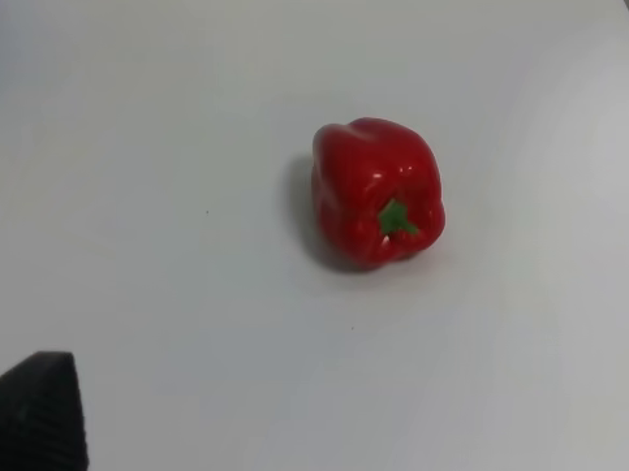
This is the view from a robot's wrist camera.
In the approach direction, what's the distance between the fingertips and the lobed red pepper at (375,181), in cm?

About 29.1cm.

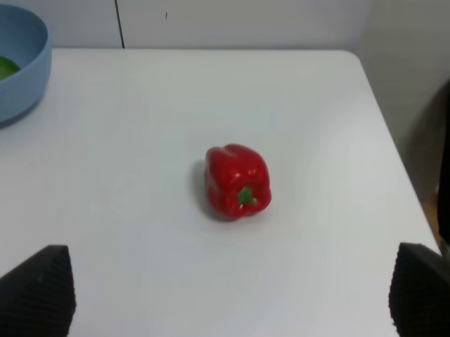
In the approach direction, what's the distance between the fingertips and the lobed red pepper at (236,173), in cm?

About 31.1cm.

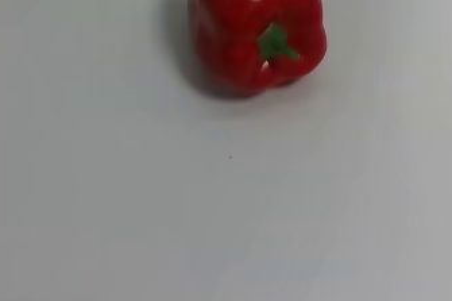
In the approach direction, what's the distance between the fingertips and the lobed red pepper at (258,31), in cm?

About 29.1cm.

